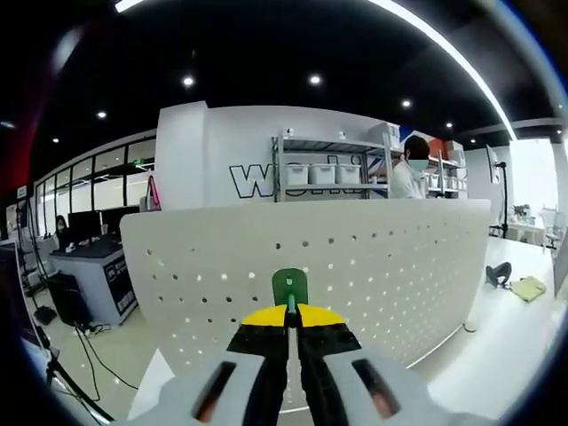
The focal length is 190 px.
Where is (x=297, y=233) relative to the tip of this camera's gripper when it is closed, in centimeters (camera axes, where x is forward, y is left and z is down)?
(4.7, -1.1, -3.6)

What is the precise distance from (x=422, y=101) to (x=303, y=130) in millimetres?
2457

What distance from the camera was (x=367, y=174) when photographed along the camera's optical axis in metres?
2.848

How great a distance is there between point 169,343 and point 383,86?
3493mm

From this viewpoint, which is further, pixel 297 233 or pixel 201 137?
pixel 201 137

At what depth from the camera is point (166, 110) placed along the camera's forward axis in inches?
75.58

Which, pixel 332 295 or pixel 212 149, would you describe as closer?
pixel 332 295

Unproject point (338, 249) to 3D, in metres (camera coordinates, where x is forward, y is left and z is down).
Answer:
(0.181, -0.050, 0.032)

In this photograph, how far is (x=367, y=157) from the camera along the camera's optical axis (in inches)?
111.72

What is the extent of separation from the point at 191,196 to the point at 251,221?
90.29 inches

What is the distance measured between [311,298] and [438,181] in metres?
3.712

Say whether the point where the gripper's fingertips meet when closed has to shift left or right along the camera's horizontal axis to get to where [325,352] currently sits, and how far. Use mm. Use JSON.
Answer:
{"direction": "right", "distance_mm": 17}

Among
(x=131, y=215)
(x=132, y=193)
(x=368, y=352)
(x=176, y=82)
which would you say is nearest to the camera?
(x=368, y=352)

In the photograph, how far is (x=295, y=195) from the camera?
261.6cm

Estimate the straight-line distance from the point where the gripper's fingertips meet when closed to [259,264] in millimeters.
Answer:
50

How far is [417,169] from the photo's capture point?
1.256 meters

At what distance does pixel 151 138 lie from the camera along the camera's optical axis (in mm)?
2517

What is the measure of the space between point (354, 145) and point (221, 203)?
6.570 ft

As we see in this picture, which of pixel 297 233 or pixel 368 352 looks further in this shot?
pixel 297 233

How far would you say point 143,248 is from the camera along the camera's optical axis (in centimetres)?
14.3

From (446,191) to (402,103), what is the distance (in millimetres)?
1906

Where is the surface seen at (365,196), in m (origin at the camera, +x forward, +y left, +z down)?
(2.832, -1.229, -0.336)

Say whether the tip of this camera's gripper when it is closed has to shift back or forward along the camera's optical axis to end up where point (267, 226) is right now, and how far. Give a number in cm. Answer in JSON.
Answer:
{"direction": "forward", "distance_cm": 4.1}

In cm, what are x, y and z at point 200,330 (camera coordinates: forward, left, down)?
(16.2, 9.7, 12.4)

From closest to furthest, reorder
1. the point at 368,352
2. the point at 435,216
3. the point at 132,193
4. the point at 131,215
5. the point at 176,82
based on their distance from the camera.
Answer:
the point at 368,352
the point at 131,215
the point at 435,216
the point at 176,82
the point at 132,193

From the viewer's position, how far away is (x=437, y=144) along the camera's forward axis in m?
3.288

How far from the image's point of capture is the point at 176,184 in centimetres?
205.0
